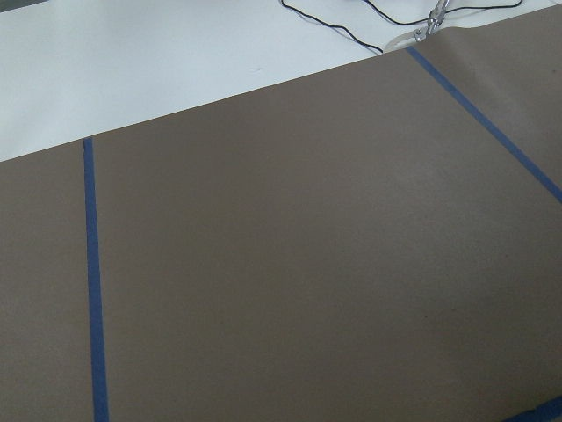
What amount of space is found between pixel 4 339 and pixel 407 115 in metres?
0.421

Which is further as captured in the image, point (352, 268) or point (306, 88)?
point (306, 88)

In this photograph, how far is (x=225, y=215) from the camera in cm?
37.4

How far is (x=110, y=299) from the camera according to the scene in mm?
331

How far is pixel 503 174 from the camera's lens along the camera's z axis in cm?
37.5

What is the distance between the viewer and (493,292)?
0.307m

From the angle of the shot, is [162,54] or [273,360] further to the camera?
[162,54]

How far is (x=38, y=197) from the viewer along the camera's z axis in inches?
16.00

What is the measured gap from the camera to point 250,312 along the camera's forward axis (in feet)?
1.032

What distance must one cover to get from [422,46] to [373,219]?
0.900 ft

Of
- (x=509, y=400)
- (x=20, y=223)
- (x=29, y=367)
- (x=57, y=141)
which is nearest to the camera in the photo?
(x=509, y=400)

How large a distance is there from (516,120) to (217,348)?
0.365 m

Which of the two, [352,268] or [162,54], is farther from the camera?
[162,54]

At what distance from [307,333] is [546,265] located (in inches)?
7.64

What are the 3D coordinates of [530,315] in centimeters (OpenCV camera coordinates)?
(18.0, 7.4, 29.4)

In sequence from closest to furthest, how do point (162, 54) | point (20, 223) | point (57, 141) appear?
point (20, 223) → point (57, 141) → point (162, 54)

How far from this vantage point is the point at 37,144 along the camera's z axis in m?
0.616

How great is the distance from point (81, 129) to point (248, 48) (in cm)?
31.6

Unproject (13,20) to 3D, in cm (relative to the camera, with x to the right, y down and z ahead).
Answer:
(-58.3, -42.0, 88.2)

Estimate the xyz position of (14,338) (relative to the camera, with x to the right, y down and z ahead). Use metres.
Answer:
(-0.208, 0.097, 0.317)

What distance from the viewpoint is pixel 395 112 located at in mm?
438

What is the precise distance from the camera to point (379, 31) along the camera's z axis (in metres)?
0.728

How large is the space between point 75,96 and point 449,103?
588 millimetres
